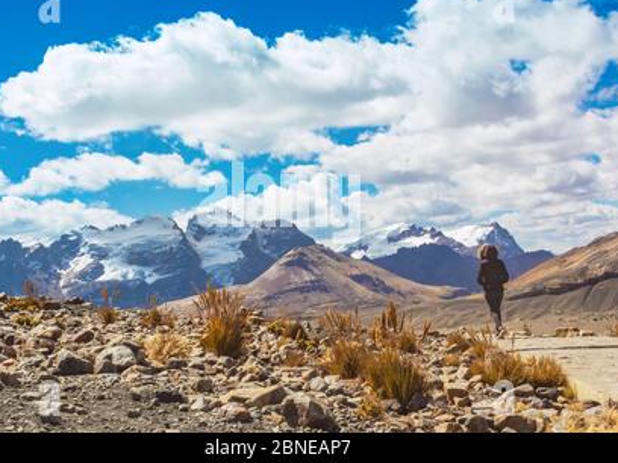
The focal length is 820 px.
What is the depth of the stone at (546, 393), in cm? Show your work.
Opposite edges: (535, 390), (559, 395)
Actual span ≈ 34.1 cm
Apparent span = √((559 − 535)² + (395 − 390)²) = 25 px
Distance from the camera = focal length × actual span ÷ apparent span = 820 × 34.1 ÷ 25 = 1118.5 cm
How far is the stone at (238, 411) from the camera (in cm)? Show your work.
Opposite edges: (220, 411), (251, 413)
Actual span ≈ 32.5 cm
Apparent span = √((251 − 220)² + (413 − 411)²) = 31 px
Distance from the camera = focal length × actual span ÷ apparent span = 820 × 32.5 ÷ 31 = 859.7 cm
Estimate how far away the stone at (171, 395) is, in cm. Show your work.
Opposite edges: (154, 397), (185, 397)
Actual span ≈ 35.9 cm
Apparent span = 185 − 154 = 31 px
Distance from the camera = focal length × actual span ÷ apparent span = 820 × 35.9 ÷ 31 = 949.6 cm
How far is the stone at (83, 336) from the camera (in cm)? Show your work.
Opposite edges: (73, 339), (94, 335)
Actual span ≈ 36.2 cm
Apparent span = √((94 − 73)² + (339 − 335)²) = 21 px
Distance from the camera = focal length × actual span ÷ apparent span = 820 × 36.2 ÷ 21 = 1413.5 cm
